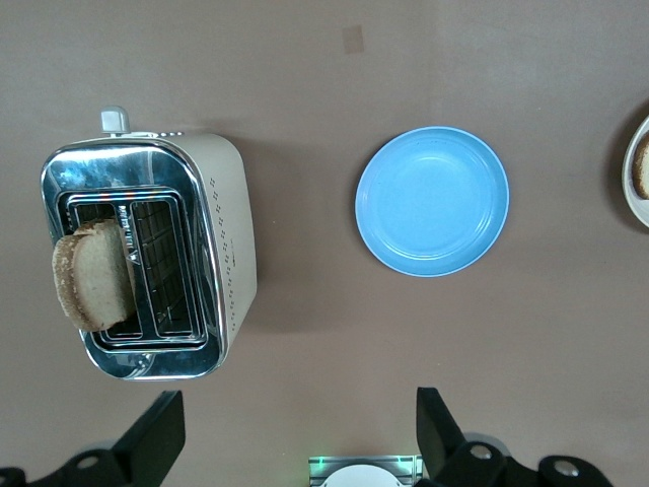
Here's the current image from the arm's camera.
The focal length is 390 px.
What's the along-axis gap between the gripper tips and the slice located at (88, 263) in millimetres? A rough figure will do. Answer: Estimated 183 millimeters.
What is the current distance between the fingertips and the blue plate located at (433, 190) in millimetres? A rough figure will do. Answer: Around 411 millimeters to the blue plate.
Tell me the along-axis distance from the gripper's tips to the toaster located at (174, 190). (Unit: millimetres) A rough figure will do. Answer: The toaster is 193 millimeters ahead.
How much do the fingers need to go left or right to get in line with the toaster in millimetres? A rough figure will do. Answer: Probably 126 millimeters to the left.
Compute the x-y correction (gripper frame, no approach) needed to point the gripper at the slice located at (88, 263). (Unit: millimetres) A rough figure will do. Answer: I'd say 201 millimeters to the left and 33 millimeters up.
I'd like to know the vertical offset, gripper frame, from my fingers' line to the toaster. (Unit: millimetres) A rough figure will do. Answer: Move 97 millimeters up.
